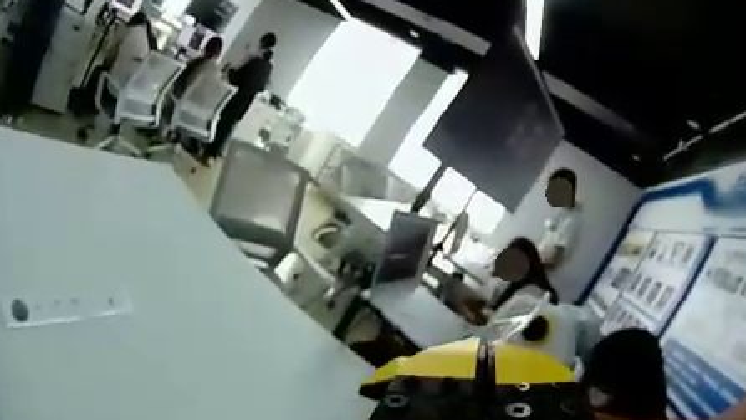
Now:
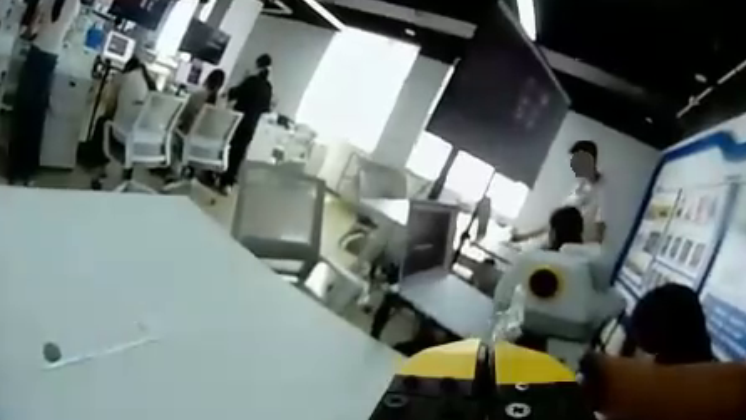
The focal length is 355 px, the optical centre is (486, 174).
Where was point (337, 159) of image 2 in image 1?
[321, 148]
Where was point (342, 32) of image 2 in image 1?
[347, 22]
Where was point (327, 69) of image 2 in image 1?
[326, 56]
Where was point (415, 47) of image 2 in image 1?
[416, 50]
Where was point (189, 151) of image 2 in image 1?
[179, 116]
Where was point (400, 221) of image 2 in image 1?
[381, 227]
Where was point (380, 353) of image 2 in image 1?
[341, 354]
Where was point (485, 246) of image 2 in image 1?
[457, 260]
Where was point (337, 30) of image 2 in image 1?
[342, 20]
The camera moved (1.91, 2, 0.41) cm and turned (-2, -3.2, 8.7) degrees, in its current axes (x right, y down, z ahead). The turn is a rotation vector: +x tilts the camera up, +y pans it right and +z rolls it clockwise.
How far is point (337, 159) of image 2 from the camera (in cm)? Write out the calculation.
In image 1: (321, 148)
Lens distortion: too large to triangulate
Estimated depth: about 471.4 cm
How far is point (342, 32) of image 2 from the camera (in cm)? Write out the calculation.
In image 1: (347, 22)
Lens distortion: too large to triangulate
Estimated depth: about 496.9 cm
